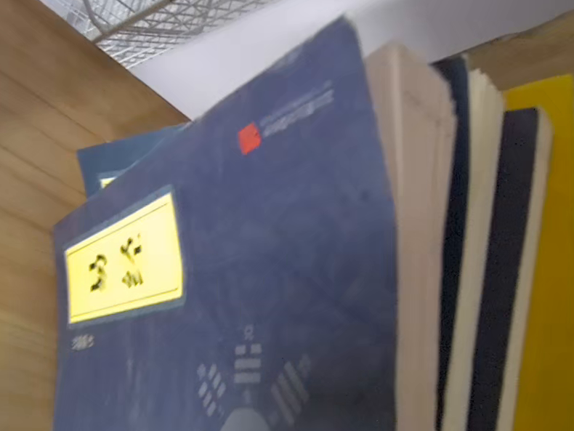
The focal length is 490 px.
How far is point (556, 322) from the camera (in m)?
0.12
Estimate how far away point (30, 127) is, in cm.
22.7
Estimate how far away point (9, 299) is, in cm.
21.9
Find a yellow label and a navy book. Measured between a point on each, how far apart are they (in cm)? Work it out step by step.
Yellow label: at (126, 263), depth ≈ 16.8 cm
Navy book: at (228, 257), depth ≈ 12.1 cm
Offset in the image plane ≈ 3.9 cm
Depth offset = 16.8 - 12.1 = 4.7 cm
Total distance = √(offset in the image plane² + depth offset²) = √(3.9² + 4.7²) = 6.1 cm
